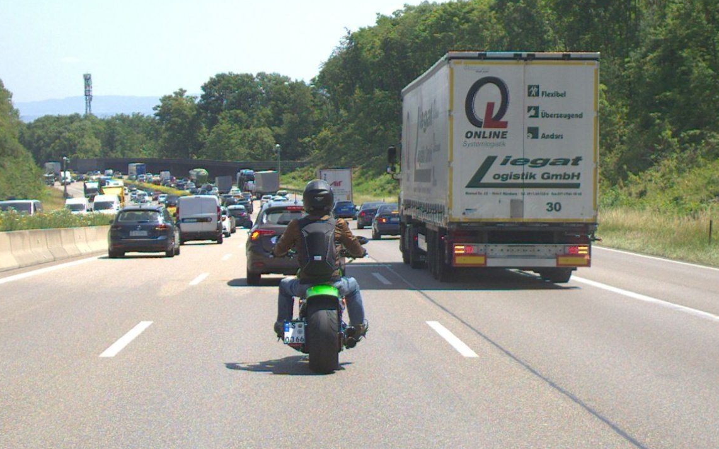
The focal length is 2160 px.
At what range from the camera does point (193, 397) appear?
16.1m

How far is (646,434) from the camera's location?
13874 mm

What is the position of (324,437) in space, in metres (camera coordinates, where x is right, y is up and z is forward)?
(-0.22, -1.32, 13.52)

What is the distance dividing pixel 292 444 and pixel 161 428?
1237mm

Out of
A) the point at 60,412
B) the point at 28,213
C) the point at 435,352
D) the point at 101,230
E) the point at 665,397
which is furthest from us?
the point at 101,230

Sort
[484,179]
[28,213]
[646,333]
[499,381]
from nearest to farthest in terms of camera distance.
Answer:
[499,381] → [646,333] → [484,179] → [28,213]

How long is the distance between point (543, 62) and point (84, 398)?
20.9m

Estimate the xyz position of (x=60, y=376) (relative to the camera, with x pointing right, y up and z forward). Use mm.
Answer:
(-2473, -1251, 17811)

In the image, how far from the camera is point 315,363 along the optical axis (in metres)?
17.7

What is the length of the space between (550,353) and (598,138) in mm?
15487

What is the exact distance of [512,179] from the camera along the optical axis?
118 ft

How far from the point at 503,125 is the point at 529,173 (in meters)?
0.90

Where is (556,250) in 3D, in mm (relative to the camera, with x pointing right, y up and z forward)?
(3306, -434, 36369)

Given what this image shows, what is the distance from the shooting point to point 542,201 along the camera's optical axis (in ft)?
118

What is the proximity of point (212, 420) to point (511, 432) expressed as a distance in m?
2.04

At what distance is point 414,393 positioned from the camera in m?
16.6

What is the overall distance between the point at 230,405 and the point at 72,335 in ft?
26.2

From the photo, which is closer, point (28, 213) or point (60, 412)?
point (60, 412)

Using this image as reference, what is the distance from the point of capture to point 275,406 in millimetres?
15445

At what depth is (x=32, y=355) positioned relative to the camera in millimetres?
20186

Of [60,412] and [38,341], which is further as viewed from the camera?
[38,341]

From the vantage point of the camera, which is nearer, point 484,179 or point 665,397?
point 665,397

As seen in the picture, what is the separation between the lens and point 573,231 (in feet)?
123
